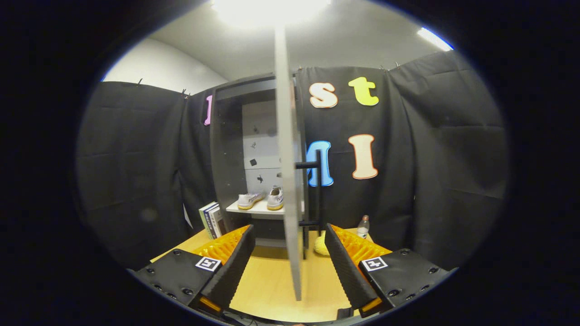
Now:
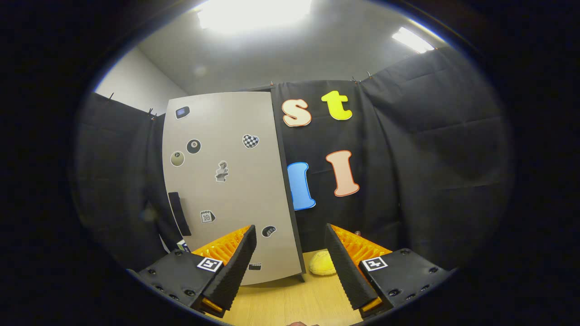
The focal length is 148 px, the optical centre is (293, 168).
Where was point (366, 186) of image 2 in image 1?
[385, 172]
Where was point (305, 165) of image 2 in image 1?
[328, 144]
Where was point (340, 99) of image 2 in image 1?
[367, 85]
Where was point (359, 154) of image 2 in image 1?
[381, 139]
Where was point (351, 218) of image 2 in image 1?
[366, 202]
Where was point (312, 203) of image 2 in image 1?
[330, 182]
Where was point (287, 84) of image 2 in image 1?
[315, 68]
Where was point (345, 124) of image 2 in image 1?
[370, 109]
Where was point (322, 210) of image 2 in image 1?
[339, 190]
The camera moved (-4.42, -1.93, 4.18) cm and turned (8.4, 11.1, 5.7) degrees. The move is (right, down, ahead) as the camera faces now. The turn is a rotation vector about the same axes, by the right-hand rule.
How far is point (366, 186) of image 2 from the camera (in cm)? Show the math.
In image 1: (385, 172)
Lens distortion: too large to triangulate
Depth ≈ 82.8 cm
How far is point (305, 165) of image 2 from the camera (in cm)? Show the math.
In image 1: (328, 144)
Lens distortion: small
Without the rotation = (328, 144) rotated by (-8.4, -11.1, -5.7) degrees = (297, 164)
Shift in x = 297 - 305 = -8 px, too small to triangulate
Depth ≈ 84.2 cm
